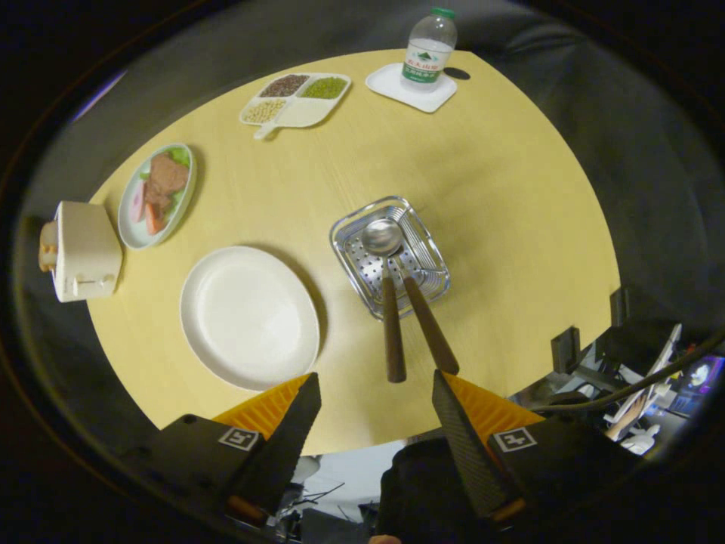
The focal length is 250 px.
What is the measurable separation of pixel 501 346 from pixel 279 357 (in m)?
0.303

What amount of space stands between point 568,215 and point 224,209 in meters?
0.537

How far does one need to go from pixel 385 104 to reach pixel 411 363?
45.0 centimetres

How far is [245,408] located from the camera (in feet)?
0.305

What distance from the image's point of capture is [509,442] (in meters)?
0.054

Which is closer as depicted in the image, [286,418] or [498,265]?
[286,418]

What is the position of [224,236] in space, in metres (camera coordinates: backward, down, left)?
(-0.307, -0.058, 0.195)

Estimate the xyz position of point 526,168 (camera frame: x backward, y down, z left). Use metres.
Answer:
(-0.302, -0.197, -0.258)

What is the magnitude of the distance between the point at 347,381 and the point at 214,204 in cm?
34.4

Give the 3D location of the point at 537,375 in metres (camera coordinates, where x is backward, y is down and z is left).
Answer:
(-0.289, 0.190, -0.275)

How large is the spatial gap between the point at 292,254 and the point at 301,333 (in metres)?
0.114

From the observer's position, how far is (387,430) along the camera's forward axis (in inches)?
11.42

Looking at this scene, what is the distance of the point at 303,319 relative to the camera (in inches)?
11.41

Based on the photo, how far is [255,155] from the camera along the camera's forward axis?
312 millimetres

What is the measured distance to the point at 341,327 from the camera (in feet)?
0.982

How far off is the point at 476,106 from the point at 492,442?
508 millimetres

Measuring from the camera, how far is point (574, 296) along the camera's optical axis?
290 mm

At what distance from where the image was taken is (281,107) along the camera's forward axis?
302mm

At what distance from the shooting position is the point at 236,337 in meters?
0.297

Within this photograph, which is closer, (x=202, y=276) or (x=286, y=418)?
(x=286, y=418)

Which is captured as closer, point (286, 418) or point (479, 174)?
point (286, 418)
